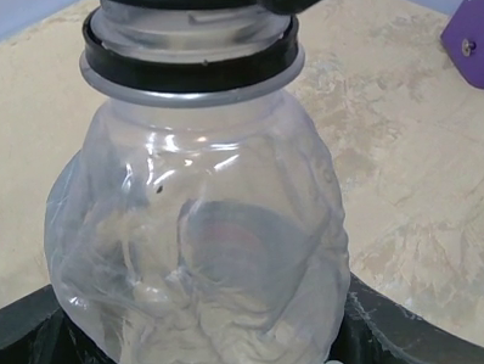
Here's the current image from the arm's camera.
- measured distance pixel 444,227 to pixel 426,39 (millimeters): 308
- distance between the table at pixel 456,188 and pixel 338,356 (millimeters): 419
- pixel 444,227/pixel 400,96 closer to camera: pixel 444,227
- range to the table at pixel 456,188 (millimeters): 467
